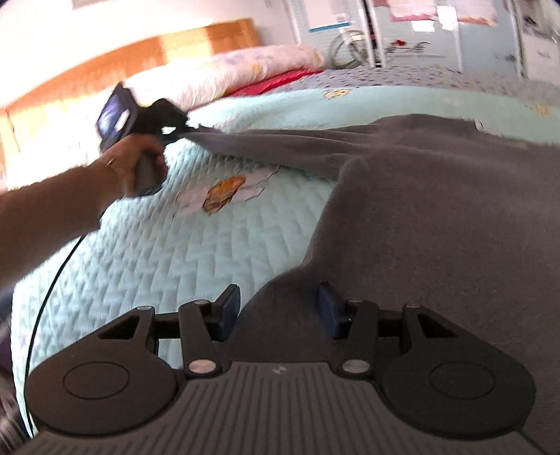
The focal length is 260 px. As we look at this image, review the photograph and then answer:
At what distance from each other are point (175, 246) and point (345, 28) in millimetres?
2382

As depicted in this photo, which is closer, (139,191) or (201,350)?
(201,350)

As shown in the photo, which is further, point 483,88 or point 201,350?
point 483,88

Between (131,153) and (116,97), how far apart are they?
11.4 centimetres

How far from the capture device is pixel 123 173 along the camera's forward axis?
0.275 metres

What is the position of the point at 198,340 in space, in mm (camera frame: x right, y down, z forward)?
(-24, 31, 69)

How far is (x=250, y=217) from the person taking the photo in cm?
26.7

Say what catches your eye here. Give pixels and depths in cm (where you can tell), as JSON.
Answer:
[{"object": "dark grey sweater", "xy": [438, 217]}, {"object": "black cable", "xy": [49, 291]}, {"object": "mint quilted bedspread", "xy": [168, 252], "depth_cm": 25.4}, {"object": "wooden headboard", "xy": [140, 60], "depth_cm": 90.6}]

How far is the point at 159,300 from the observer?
195mm

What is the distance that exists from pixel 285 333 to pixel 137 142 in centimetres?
30.6

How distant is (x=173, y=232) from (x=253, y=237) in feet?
0.359

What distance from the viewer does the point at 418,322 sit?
0.074 m

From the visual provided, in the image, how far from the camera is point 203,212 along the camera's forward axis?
303 mm

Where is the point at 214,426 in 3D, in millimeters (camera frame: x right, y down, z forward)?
(-13, 38, 40)

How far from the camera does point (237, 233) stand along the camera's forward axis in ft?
0.817

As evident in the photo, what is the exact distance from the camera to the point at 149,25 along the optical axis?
992 millimetres

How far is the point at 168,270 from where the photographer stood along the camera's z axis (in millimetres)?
227

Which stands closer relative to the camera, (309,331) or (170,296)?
(309,331)
